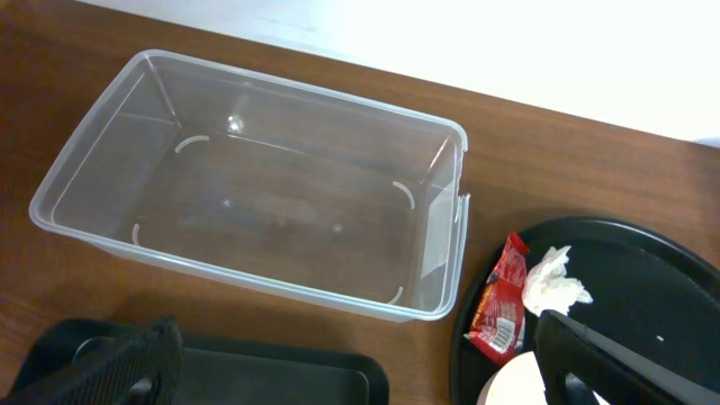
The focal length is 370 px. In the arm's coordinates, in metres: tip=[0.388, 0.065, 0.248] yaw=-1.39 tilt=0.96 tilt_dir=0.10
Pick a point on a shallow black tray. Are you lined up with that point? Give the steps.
Shallow black tray: pixel (650, 282)
Spot straight below the gripper: (325, 379)
Offset right in the image: about 0.355 m
Offset up in the image: about 0.102 m
Image right, in the arm's axes = (cos(yaw), sin(yaw)) = (cos(-1.39), sin(-1.39)) = (0.180, -0.984)
Image up, in the arm's axes = (-sin(yaw), cos(yaw)) = (0.984, 0.180)
Move = offset right * image right + offset up * image up = 0.355 * (0.180, -0.984) + 0.102 * (0.984, 0.180) = (0.164, -0.331) m
Goal = tip + move = (0.388, 0.065) + (0.164, -0.331) = (0.552, -0.266) m
Distance to move = sqrt(0.164^2 + (-0.331)^2) = 0.369 m
Lined up (within 0.02 m)? 0.369 >= 0.02, so no
